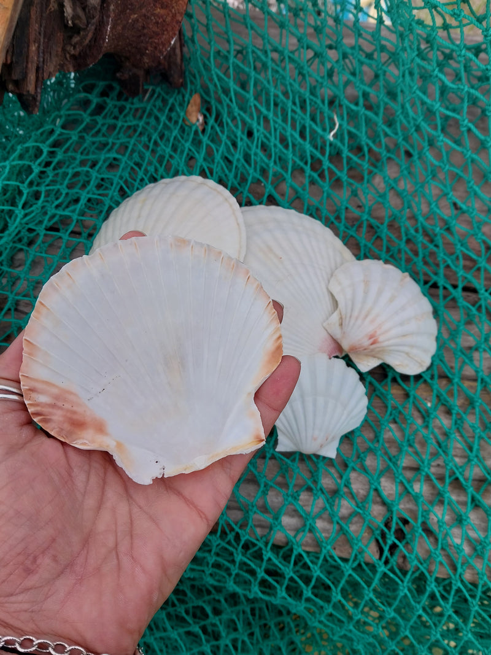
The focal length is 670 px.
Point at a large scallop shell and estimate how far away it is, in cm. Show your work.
Location: (152, 354)
Edges: (24, 356), (280, 354)
Apparent size = √((280 - 24)² + (356 - 354)²) = 256 px
Actual size ≈ 11.2 cm
Distance from the camera = focal length · actual size / apparent size = 670 · 11.2 / 256 = 29.3 cm
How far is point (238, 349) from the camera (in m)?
0.300
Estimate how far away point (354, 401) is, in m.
0.365
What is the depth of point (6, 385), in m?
0.291
